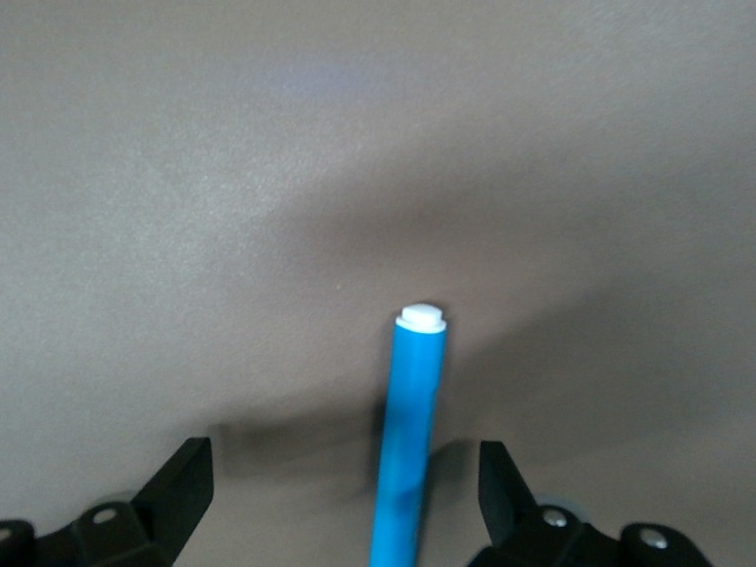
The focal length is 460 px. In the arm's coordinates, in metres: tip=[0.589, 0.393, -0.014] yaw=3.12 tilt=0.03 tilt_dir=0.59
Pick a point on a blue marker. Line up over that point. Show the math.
Blue marker: at (412, 438)
Where the gripper would land: (350, 451)
Gap right in the picture: about 0.022 m
Gap up in the picture: about 0.013 m
Picture right, in the arm's axes = (cos(yaw), sin(yaw)) = (cos(3.12), sin(3.12)) = (-1.000, 0.022)
Picture up, in the arm's axes = (-sin(yaw), cos(yaw)) = (-0.022, -1.000)
Move = gap right * picture right + gap up * picture up = 0.022 * (-1.000, 0.022) + 0.013 * (-0.022, -1.000) = (-0.022, -0.013) m
Goal = tip + move = (0.589, 0.393) + (-0.022, -0.013) = (0.567, 0.380) m
Length of the move = sqrt((-0.022)^2 + (-0.013)^2) = 0.026 m
Lined up to begin with (within 0.02 m)? 0.026 >= 0.02, so no
